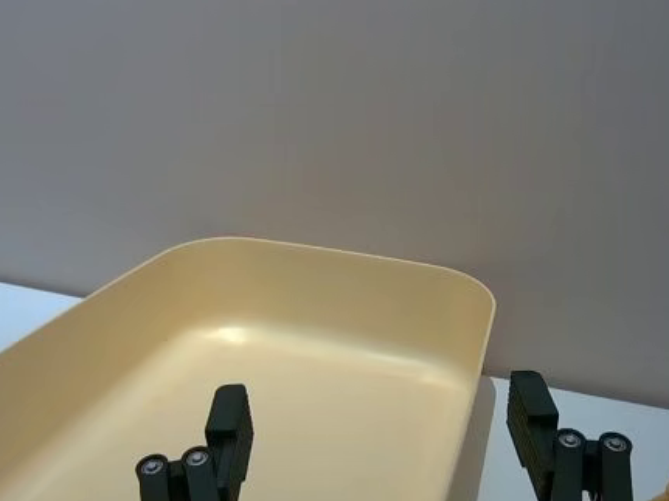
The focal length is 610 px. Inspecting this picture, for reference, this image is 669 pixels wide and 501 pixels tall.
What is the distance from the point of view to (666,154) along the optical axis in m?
0.332

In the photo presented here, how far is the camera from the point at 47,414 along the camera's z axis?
0.363 meters

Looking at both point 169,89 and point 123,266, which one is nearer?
point 169,89

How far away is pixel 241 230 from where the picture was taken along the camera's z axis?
1.540 ft

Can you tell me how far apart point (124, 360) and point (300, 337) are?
0.126 m

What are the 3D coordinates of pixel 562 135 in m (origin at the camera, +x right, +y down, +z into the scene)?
(0.133, -0.067, 0.350)

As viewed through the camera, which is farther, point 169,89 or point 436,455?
point 169,89

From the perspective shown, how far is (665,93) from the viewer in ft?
1.051

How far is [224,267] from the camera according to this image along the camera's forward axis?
468 millimetres

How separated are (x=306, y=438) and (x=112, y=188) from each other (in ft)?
0.849

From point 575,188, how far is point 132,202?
334mm

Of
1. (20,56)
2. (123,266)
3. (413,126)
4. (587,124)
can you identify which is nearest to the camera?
(587,124)

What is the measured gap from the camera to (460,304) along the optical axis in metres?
0.406

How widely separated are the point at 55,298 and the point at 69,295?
1.2 centimetres

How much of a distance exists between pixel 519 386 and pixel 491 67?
236 mm

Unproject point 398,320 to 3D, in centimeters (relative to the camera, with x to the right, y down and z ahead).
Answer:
(4.6, 5.0, 43.5)

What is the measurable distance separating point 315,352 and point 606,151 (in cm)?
24.3

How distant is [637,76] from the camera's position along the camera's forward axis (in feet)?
1.058

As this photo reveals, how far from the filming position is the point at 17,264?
0.583 m

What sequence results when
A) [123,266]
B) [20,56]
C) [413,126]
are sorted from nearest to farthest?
[413,126]
[20,56]
[123,266]

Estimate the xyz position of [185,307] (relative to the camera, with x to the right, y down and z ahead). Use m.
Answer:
(-0.111, 0.043, 0.462)

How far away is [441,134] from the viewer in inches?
14.86

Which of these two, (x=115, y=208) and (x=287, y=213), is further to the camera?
(x=115, y=208)
